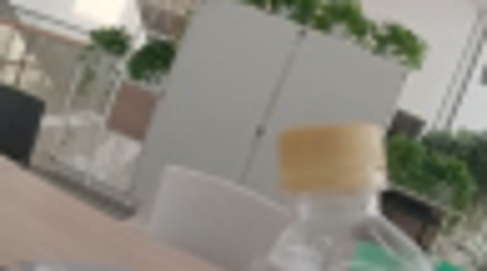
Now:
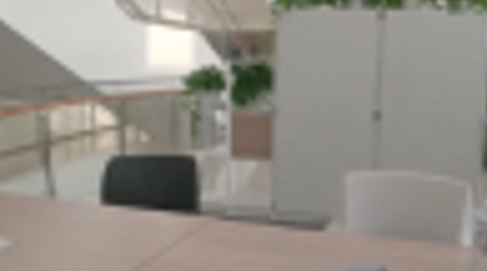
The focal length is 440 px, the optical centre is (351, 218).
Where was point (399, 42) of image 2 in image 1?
[309, 66]
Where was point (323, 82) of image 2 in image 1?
[219, 81]
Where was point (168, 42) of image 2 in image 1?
out of view
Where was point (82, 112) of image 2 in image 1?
out of view
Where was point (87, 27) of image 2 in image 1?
out of view
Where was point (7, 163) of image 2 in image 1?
out of view
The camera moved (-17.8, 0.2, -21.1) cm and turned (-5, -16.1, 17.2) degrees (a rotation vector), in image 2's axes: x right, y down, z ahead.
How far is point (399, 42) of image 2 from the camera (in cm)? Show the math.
Match in image 1: (309, 66)
Lens distortion: too large to triangulate
Estimated depth ≈ 296.1 cm
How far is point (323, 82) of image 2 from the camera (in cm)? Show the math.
Match in image 1: (219, 81)
Lens distortion: too large to triangulate
Estimated depth ≈ 311.2 cm
